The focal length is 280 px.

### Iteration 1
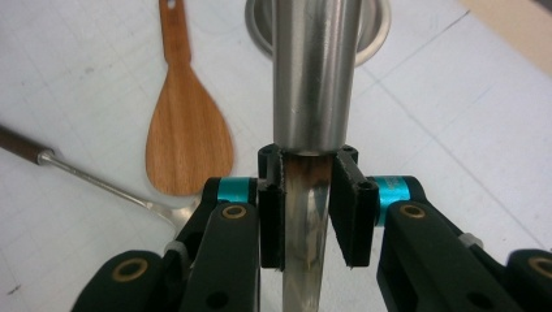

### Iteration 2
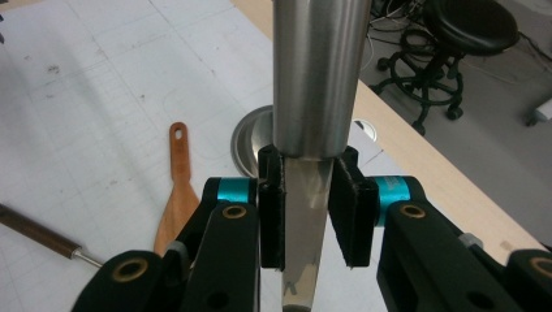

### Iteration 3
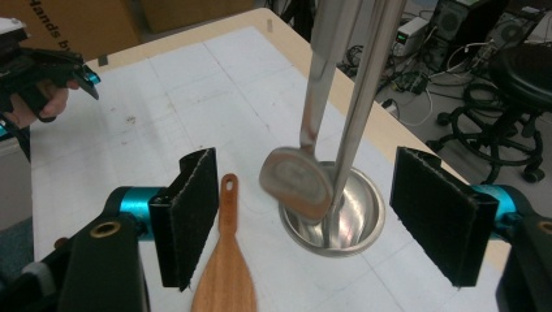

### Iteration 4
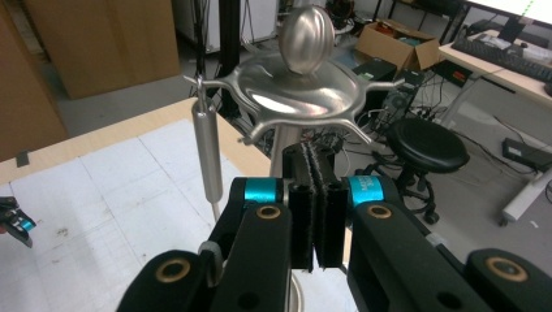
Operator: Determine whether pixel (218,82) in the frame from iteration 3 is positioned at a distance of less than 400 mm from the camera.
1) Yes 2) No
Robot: 2) No
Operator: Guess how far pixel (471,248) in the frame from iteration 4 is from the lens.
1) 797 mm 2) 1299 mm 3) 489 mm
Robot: 2) 1299 mm
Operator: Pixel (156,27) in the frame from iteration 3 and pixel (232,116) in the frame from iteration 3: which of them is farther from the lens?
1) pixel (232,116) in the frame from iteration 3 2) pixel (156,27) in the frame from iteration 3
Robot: 2) pixel (156,27) in the frame from iteration 3
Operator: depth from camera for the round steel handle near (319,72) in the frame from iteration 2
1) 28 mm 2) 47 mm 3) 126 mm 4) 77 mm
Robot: 4) 77 mm
